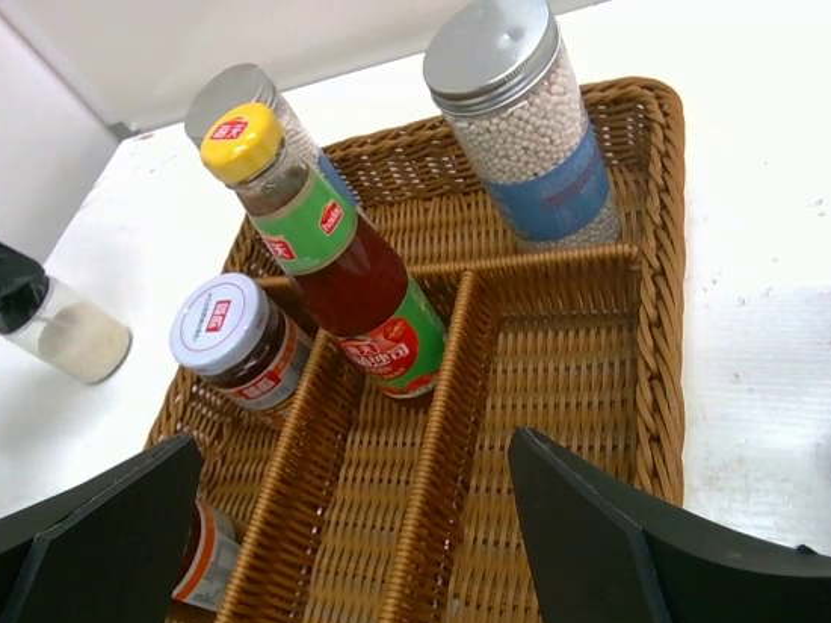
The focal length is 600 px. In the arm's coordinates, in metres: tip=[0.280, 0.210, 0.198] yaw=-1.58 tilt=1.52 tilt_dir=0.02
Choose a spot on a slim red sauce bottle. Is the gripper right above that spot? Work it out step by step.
Slim red sauce bottle: pixel (358, 291)
Spot straight below the gripper: (536, 610)
Gap right in the picture ≈ -0.031 m
Gap up in the picture ≈ 0.118 m
Picture right, in the arm's axes = (cos(yaw), sin(yaw)) = (cos(-1.58), sin(-1.58)) = (-0.009, -1.000)
Picture up, in the arm's axes = (-sin(yaw), cos(yaw)) = (1.000, -0.009)
Move = gap right × picture right + gap up × picture up = -0.031 × (-0.009, -1.000) + 0.118 × (1.000, -0.009) = (0.118, 0.030) m
Target = tip + move = (0.280, 0.210) + (0.118, 0.030) = (0.398, 0.240) m
Distance to move = √(0.118² + 0.030²) = 0.122 m
Lined up (within 0.02 m)? 0.122 ≥ 0.02, so no
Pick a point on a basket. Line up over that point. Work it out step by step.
Basket: pixel (358, 582)
Spot straight below the gripper: (536, 610)
Gap right in the picture ≈ -0.090 m
Gap up in the picture ≈ 0.024 m
Picture right, in the arm's axes = (cos(yaw), sin(yaw)) = (cos(-1.58), sin(-1.58)) = (-0.009, -1.000)
Picture up, in the arm's axes = (-sin(yaw), cos(yaw)) = (1.000, -0.009)
Move = gap right × picture right + gap up × picture up = -0.090 × (-0.009, -1.000) + 0.024 × (1.000, -0.009) = (0.025, 0.090) m
Target = tip + move = (0.280, 0.210) + (0.025, 0.090) = (0.305, 0.300) m
Distance to move = √(0.025² + 0.090²) = 0.093 m
Already lined up (within 0.02 m)? 0.093 ≥ 0.02, so no
